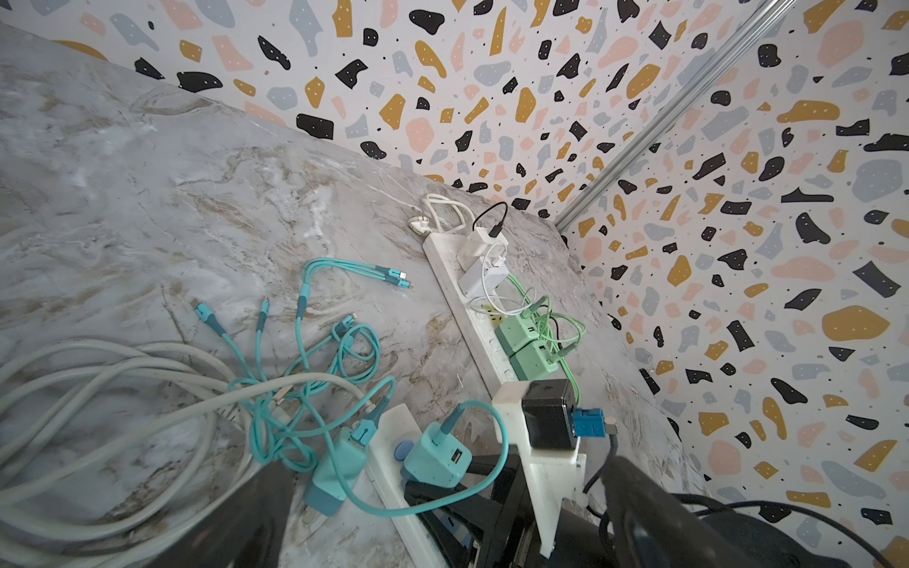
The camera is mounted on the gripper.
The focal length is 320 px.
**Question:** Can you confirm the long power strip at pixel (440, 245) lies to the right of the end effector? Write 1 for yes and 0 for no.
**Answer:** 0

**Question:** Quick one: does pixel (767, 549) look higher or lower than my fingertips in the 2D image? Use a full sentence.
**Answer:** Pixel (767, 549) is lower in the 2D image.

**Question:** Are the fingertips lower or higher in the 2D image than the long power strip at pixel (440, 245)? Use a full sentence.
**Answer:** In the 2D image, the fingertips appear lower than the long power strip at pixel (440, 245).

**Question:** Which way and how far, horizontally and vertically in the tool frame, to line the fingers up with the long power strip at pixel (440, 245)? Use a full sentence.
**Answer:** In the end effector's frame, pointing the fingers straight at the long power strip at pixel (440, 245) calls for a shift of 0.012 metres left and 0.065 metres down.

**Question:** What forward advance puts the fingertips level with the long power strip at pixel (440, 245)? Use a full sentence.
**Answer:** The forward offset of the long power strip at pixel (440, 245) from the gripper's fingertips along the tool axis is 0.391 metres.

